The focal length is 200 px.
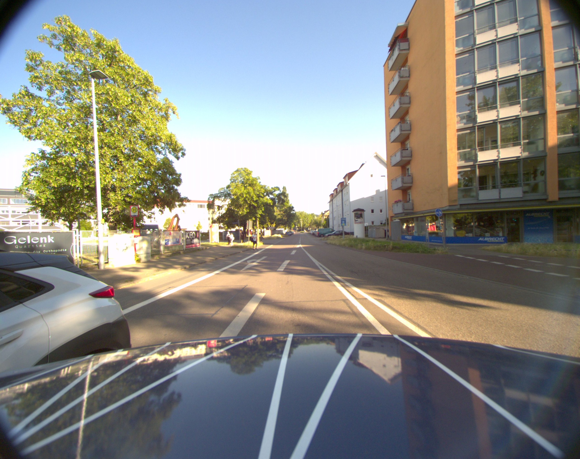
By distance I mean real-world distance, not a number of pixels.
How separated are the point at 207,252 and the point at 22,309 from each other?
16652mm

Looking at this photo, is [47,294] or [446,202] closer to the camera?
[47,294]

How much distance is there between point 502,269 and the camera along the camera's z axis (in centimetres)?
823

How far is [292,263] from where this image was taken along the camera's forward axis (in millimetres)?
10745

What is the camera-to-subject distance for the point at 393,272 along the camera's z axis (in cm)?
821

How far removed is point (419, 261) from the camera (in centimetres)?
1055

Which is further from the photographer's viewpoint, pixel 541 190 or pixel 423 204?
pixel 423 204

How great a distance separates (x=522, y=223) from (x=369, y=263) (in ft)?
44.1

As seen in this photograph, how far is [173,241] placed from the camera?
14.8 metres

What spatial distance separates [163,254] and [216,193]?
3078 centimetres

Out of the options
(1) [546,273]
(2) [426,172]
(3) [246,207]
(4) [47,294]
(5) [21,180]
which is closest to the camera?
(4) [47,294]

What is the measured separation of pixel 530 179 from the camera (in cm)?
1457

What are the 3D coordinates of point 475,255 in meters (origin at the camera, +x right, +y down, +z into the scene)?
(10.47, 1.36, 11.59)

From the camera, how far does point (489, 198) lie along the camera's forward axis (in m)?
14.3

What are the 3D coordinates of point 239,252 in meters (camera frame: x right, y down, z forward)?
(-4.44, 1.77, 17.57)

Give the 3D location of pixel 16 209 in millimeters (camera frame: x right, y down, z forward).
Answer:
(-84814, -6967, 62939)

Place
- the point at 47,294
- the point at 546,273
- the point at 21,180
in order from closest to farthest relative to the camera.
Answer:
1. the point at 47,294
2. the point at 546,273
3. the point at 21,180

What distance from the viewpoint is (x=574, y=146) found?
12964 millimetres

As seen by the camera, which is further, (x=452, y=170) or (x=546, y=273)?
(x=452, y=170)

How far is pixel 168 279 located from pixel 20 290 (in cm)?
732

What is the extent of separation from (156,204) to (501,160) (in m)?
26.3

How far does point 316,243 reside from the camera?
26.3 metres

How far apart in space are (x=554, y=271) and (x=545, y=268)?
63cm
